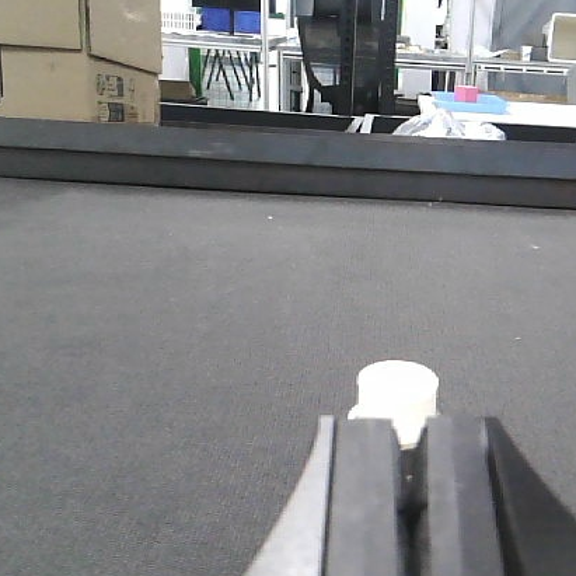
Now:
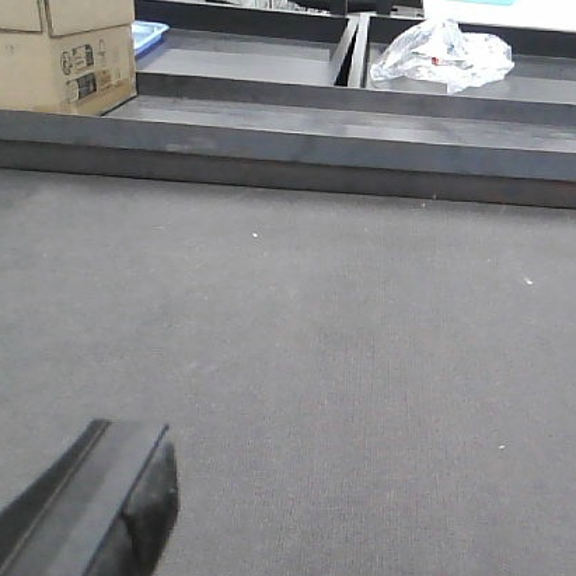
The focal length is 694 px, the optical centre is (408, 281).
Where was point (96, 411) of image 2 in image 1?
[115, 312]
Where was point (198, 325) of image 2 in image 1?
[215, 266]
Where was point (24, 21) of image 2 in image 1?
[66, 40]
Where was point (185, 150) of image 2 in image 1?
[205, 156]
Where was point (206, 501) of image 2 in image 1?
[224, 364]
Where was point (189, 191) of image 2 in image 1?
[208, 193]
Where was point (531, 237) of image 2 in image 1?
[535, 223]
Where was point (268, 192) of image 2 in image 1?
[282, 195]
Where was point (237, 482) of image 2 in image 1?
[255, 355]
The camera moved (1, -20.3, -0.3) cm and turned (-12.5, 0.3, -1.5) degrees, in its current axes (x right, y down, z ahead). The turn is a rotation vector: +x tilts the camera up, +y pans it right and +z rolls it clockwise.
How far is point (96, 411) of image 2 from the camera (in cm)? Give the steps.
Match in image 1: (115, 312)
Lens distortion: small
Corrected for the turn = (115, 312) rotated by (12.5, -0.3, 1.5) degrees = (107, 151)
Disparity in y = 151 - 411 = -260 px
Pixels from centre = 151 - 281 = -130 px
Depth = (focal length * move down - pixels from centre * move ahead) / disparity = (694 * (-20.3) - (-130) * (-0.3)) / (-260) = (-14088.2 - 39) / (-260) = -14127.2 / (-260) = 54.3 cm
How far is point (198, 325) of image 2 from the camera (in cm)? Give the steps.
Match in image 1: (215, 266)
Lens distortion: small
Corrected for the turn = (215, 266) rotated by (12.5, -0.3, 1.5) degrees = (208, 106)
Disparity in y = 106 - 325 = -219 px
Pixels from centre = 106 - 281 = -175 px
Depth = (focal length * move down - pixels from centre * move ahead) / disparity = (694 * (-20.3) - (-175) * (-0.3)) / (-219) = (-14088.2 - 52.5) / (-219) = -14140.7 / (-219) = 64.6 cm
